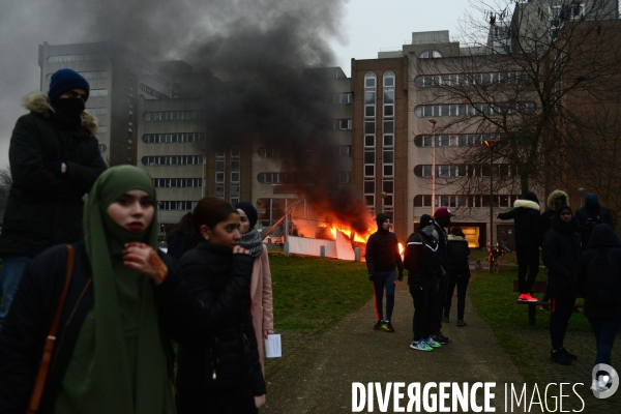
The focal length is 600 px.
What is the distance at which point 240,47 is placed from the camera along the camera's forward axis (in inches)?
1089

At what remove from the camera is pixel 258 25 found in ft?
90.6

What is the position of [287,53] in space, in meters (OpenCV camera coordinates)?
(-1.19, -7.84, 30.59)

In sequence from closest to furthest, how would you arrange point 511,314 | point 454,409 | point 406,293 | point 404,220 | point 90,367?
point 90,367 → point 454,409 → point 511,314 → point 406,293 → point 404,220

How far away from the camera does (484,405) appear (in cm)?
551

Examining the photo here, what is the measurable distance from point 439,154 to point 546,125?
116 ft

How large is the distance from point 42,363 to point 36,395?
0.11m

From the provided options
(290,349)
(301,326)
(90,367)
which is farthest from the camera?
(301,326)

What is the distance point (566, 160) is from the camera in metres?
21.6

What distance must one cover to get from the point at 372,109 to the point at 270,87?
31.0m

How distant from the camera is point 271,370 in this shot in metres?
6.77

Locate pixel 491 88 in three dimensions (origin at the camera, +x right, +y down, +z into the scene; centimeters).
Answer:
(702, -461, 2331)

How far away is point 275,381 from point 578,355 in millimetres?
4117

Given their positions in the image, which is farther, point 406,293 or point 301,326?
point 406,293

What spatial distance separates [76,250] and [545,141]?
21902 millimetres

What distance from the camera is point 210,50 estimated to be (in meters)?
25.2

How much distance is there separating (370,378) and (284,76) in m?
27.1

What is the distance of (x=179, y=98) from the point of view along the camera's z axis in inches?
1297

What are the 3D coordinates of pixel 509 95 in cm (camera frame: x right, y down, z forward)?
(767, -428, 2308)

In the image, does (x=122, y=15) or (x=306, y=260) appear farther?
(x=306, y=260)

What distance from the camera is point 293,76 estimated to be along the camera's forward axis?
1280 inches

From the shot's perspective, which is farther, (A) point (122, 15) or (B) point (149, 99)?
(B) point (149, 99)

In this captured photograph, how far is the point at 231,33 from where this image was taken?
26.3 m
